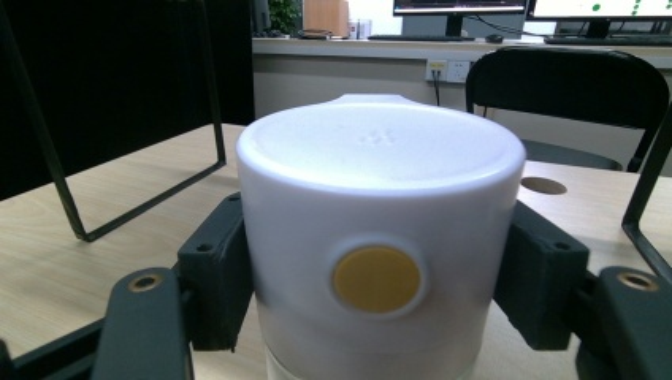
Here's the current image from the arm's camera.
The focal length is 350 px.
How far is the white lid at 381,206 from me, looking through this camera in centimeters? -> The depth is 5 centimetres.
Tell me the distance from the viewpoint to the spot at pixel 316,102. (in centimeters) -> 171 centimetres or so.
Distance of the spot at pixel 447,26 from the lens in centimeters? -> Around 174 centimetres.
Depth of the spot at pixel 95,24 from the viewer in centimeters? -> 110 centimetres or so.
